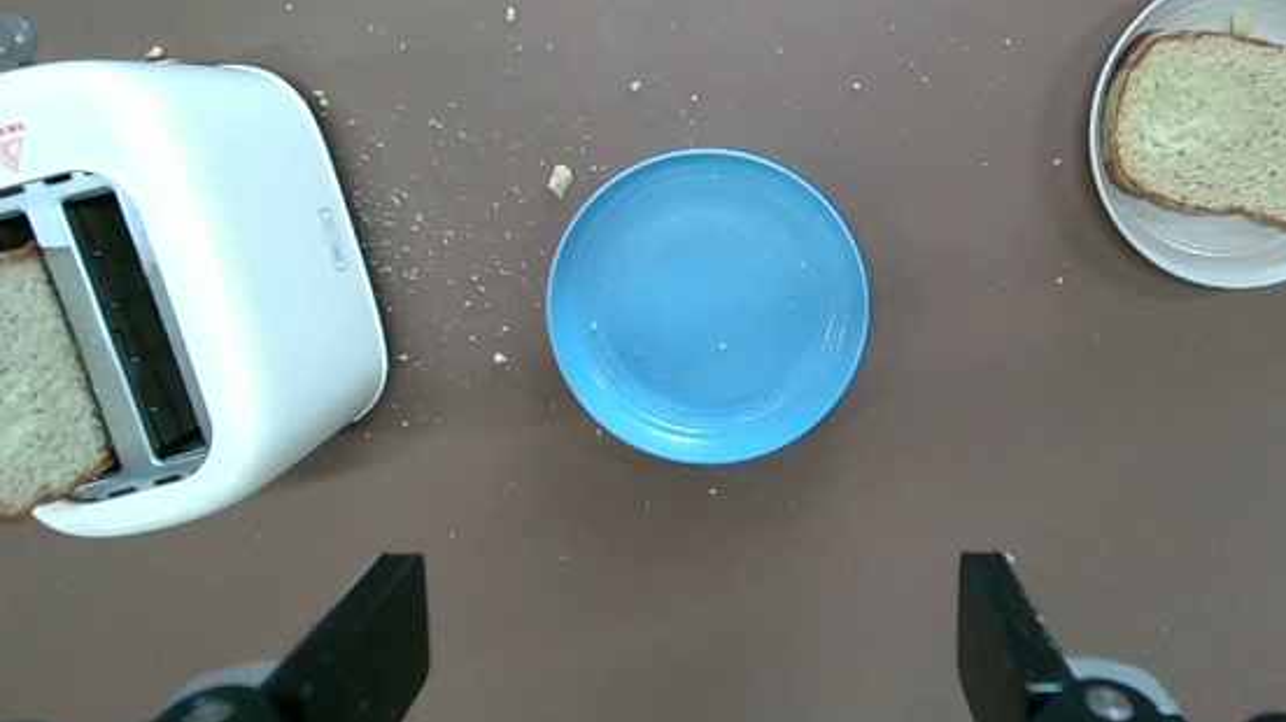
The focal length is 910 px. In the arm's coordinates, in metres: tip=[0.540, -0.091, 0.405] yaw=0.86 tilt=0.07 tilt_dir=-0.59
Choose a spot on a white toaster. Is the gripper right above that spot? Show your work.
White toaster: pixel (173, 187)
Going straight down, the gripper lands at: (731, 230)
Offset right in the image ≈ -0.249 m
Offset up in the image ≈ 0.048 m
Image right, in the arm's axes = (cos(yaw), sin(yaw)) = (cos(0.86), sin(0.86)) = (0.652, 0.758)
Image up, in the arm's axes = (-sin(yaw), cos(yaw)) = (-0.758, 0.652)
Move = offset right · image right + offset up · image up = -0.249 · (0.652, 0.758) + 0.048 · (-0.758, 0.652) = (-0.199, -0.157) m
Target = tip + move = (0.540, -0.091) + (-0.199, -0.157) = (0.341, -0.248) m
Length of the move = √((-0.199)² + (-0.157)²) = 0.253 m
Lined up (within 0.02 m)? 0.253 ≥ 0.02, so no
